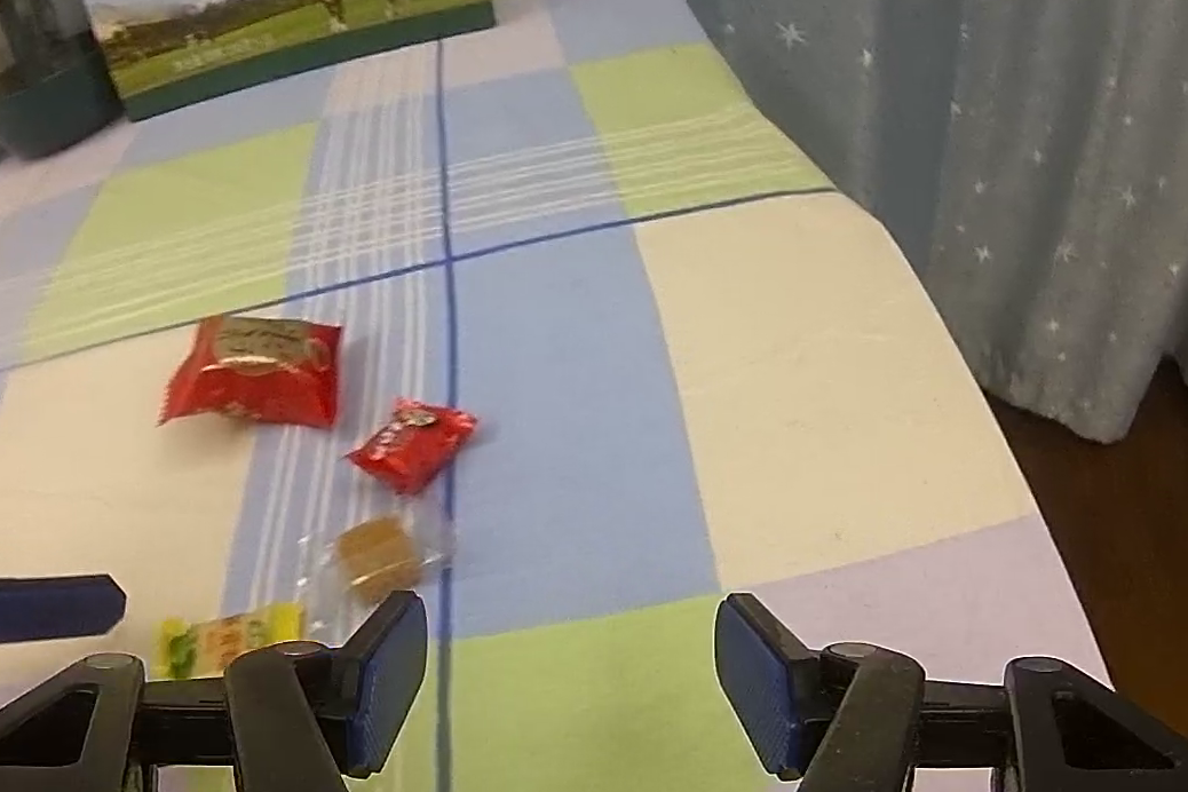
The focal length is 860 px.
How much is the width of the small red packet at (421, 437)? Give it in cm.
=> 2.3
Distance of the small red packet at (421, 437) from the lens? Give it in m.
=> 0.265
